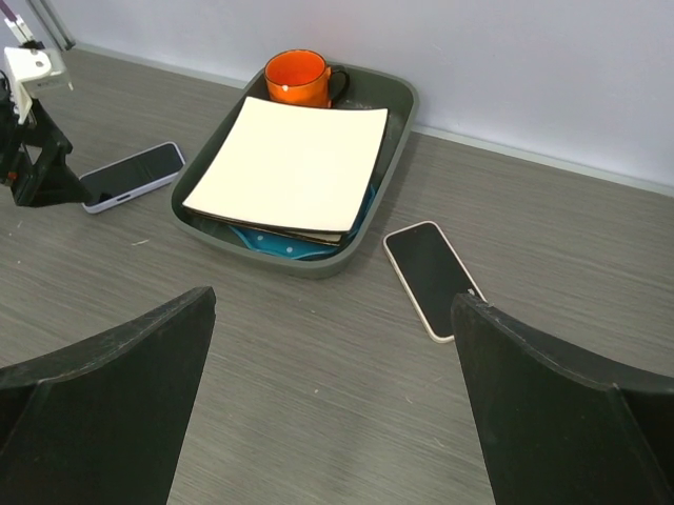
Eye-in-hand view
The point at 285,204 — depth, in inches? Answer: 19.0
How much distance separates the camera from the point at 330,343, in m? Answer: 0.457
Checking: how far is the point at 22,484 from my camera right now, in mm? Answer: 65
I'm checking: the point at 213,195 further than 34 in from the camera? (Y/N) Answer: N
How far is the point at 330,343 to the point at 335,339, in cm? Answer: 0.8
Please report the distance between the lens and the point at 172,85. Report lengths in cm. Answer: 72.2
